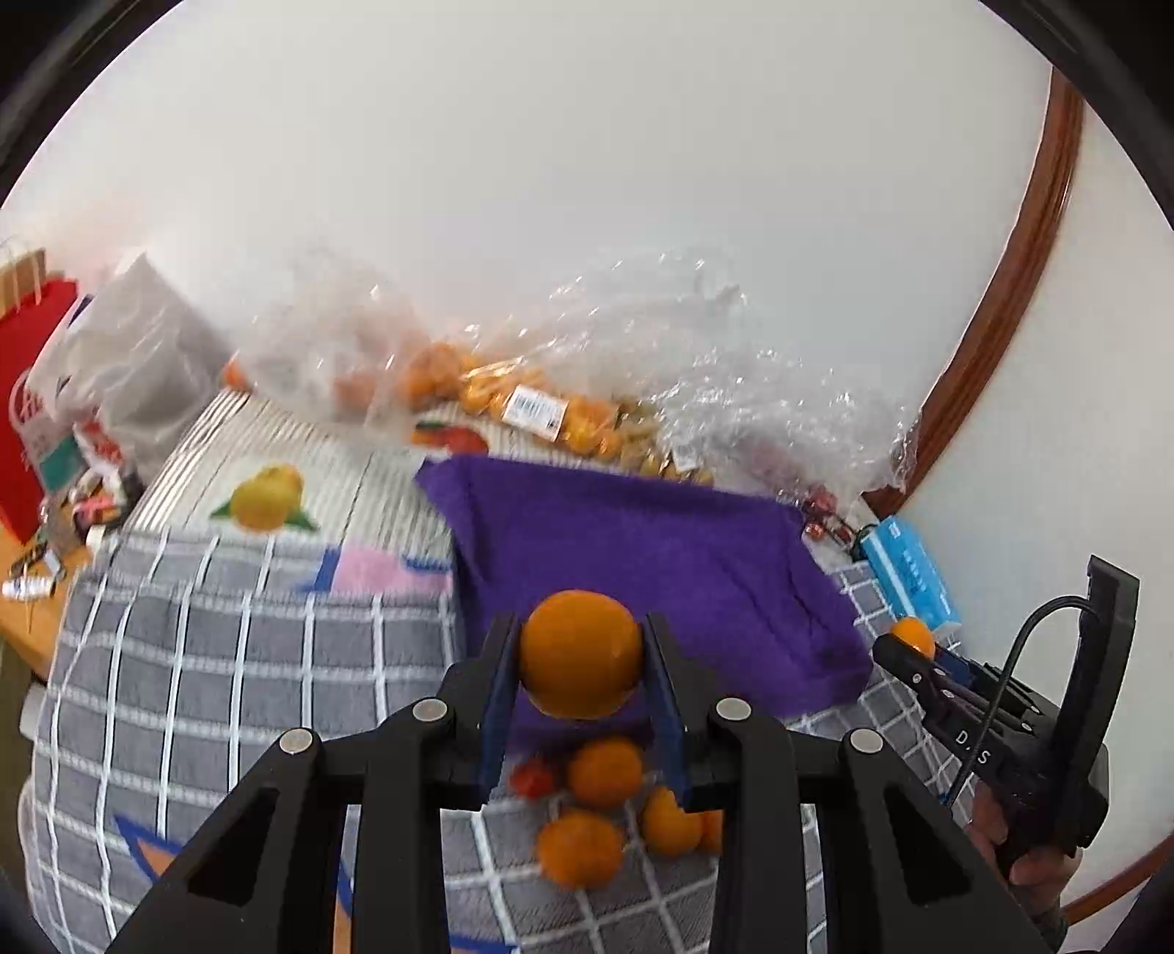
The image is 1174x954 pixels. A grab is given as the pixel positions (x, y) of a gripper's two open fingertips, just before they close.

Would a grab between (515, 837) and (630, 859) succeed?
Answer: Yes

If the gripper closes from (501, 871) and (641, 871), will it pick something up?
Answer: Yes

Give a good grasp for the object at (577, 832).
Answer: [[561, 795], [587, 907]]

